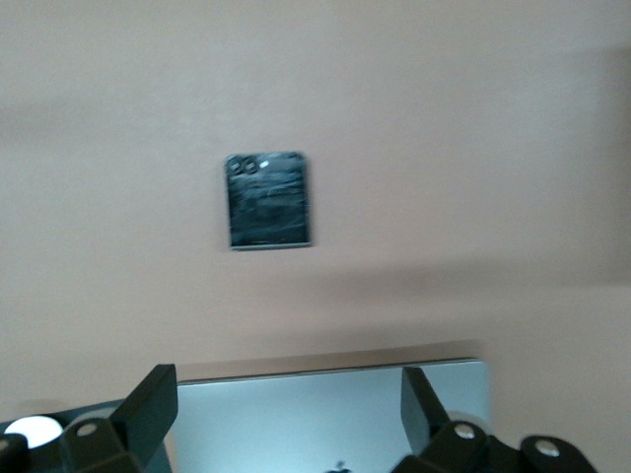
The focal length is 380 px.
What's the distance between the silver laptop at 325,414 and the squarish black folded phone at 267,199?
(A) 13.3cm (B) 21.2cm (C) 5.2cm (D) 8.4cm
(B)
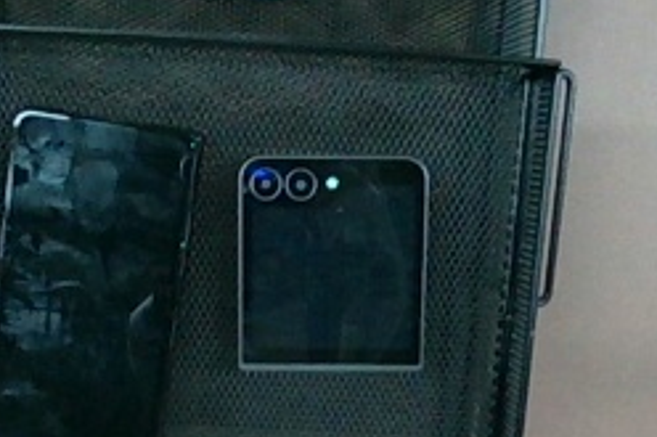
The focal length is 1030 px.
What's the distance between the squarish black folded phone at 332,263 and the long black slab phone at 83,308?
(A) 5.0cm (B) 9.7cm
(B)
